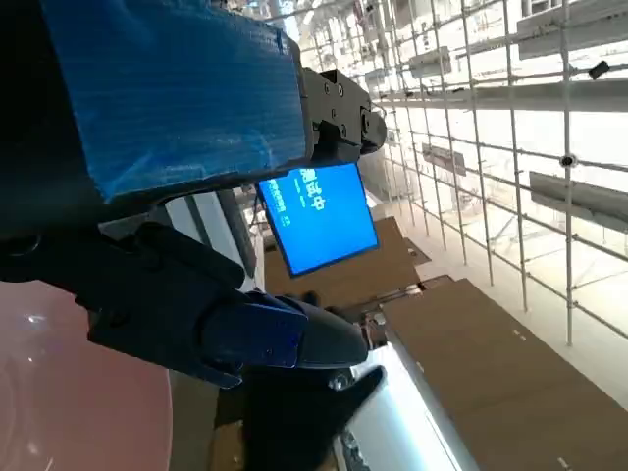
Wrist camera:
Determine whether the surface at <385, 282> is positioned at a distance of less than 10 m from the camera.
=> yes
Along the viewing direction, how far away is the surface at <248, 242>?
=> ~1.33 m
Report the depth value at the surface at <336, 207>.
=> ~1.41 m
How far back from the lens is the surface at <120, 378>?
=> ~0.32 m
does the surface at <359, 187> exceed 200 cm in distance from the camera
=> no
